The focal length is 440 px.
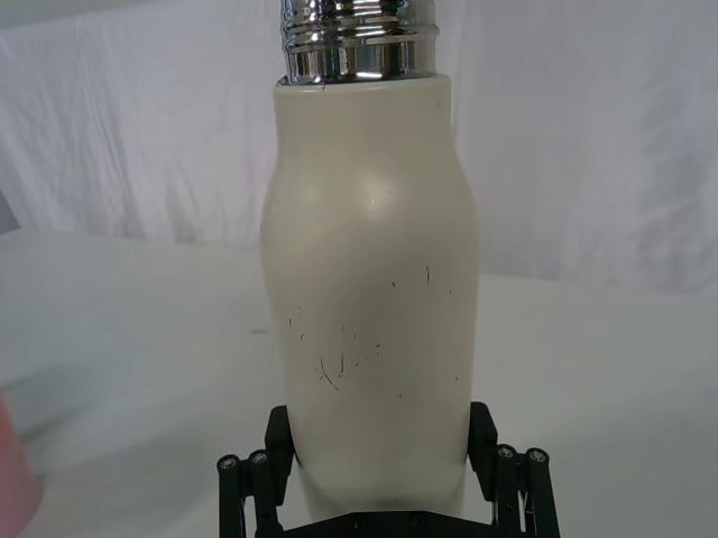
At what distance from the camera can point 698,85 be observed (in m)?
0.380

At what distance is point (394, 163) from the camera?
0.342ft

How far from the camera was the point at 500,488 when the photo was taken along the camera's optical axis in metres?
0.138

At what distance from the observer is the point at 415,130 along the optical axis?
0.342 ft

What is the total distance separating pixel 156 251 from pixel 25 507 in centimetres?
44.5

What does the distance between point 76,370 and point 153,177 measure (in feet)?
1.227

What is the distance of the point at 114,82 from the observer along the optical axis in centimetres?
61.2

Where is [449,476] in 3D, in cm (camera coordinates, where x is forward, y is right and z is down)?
(14.6, 2.8, 6.7)

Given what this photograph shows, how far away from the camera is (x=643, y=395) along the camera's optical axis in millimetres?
297

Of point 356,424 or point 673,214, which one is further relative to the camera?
point 673,214

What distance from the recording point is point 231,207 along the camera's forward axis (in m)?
0.627

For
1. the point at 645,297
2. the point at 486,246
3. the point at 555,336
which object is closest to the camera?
the point at 555,336

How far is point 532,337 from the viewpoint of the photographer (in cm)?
37.1

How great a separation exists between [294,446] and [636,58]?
43.5 cm

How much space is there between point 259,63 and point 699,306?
0.526 metres

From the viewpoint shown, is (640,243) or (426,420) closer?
(426,420)

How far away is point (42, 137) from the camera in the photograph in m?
0.707

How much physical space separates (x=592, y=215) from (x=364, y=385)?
419 mm

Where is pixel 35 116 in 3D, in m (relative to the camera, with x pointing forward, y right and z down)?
(0.693, -0.520, -0.254)

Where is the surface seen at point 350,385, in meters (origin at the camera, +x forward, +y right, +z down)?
(0.123, -0.004, 0.030)

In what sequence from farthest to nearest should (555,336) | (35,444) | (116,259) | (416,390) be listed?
(116,259) > (555,336) > (35,444) > (416,390)

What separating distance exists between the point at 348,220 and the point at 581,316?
14.01 inches

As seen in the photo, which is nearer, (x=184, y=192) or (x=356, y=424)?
(x=356, y=424)
